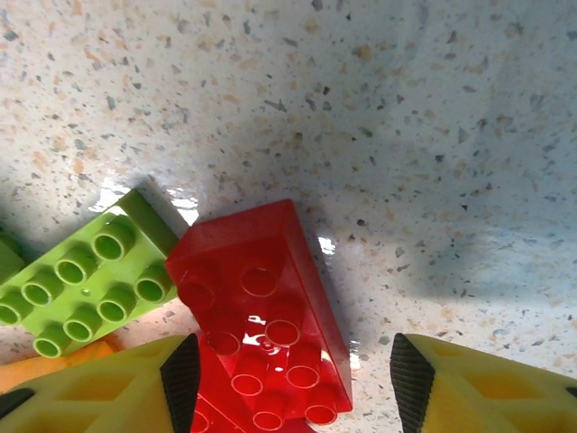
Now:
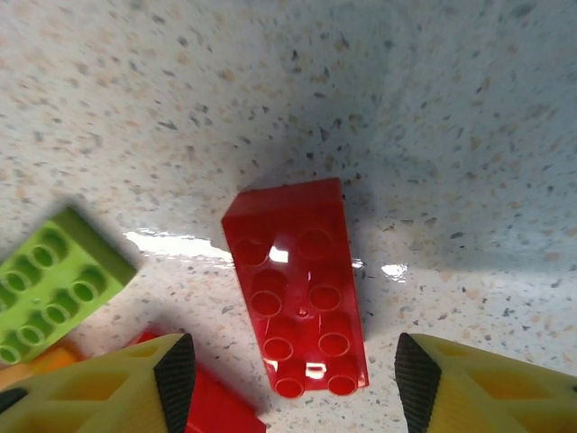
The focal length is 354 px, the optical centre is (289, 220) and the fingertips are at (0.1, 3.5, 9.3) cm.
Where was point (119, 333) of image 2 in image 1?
[169, 330]
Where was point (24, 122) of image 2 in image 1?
[97, 84]
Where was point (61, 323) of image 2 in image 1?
[117, 321]
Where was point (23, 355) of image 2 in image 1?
[64, 349]
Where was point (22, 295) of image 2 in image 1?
[73, 286]
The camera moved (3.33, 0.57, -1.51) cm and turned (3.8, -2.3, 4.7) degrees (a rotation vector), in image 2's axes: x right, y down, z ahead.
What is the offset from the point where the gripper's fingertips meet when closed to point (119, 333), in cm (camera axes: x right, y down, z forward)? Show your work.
Same point in image 1: (169, 330)
Lens distortion: small
Corrected for the turn = (169, 330) rotated by (-3.8, 2.3, -4.7) degrees = (192, 364)
Parallax in x = 192 - 119 = 73 px
Pixels from centre = 192 - 289 = -97 px
Depth = (focal length · move right - pixels from centre · move ahead) / parallax = (354 · 3.33 - (-97) · (-1.51)) / 73 = (1178.82 - 146.47) / 73 = 1032.35 / 73 = 14.1 cm
Right of the camera ≈ -6.9 cm
Down from the camera ≈ 4.6 cm
Offset = (right, down, depth) - fingertips = (-6.9, 4.6, 14.1) - (0.1, 3.5, 9.3) = (-7.0, 1.1, 4.8) cm
Between the fingers? no
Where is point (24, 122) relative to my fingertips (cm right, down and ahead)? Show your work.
Same point in image 1: (97, 84)
Lens distortion: small
Corrected for the turn = (97, 84) rotated by (-3.8, 2.3, -4.7) degrees = (110, 128)
Parallax in x = 110 - 24 = 86 px
Pixels from centre = 110 - 289 = -179 px
Depth = (focal length · move right - pixels from centre · move ahead) / parallax = (354 · 3.33 - (-179) · (-1.51)) / 86 = (1178.82 - 270.29) / 86 = 908.53 / 86 = 10.6 cm
Right of the camera = (x - centre x) · depth / focal length = (24 - 289) · 10.6 / 354 = -7.9 cm
Down from the camera = (y - centre y) · depth / focal length = (122 - 220) · 10.6 / 354 = -2.9 cm
Offset = (right, down, depth) - fingertips = (-7.9, -2.9, 10.6) - (0.1, 3.5, 9.3) = (-8.0, -6.4, 1.3) cm
Between the fingers? no
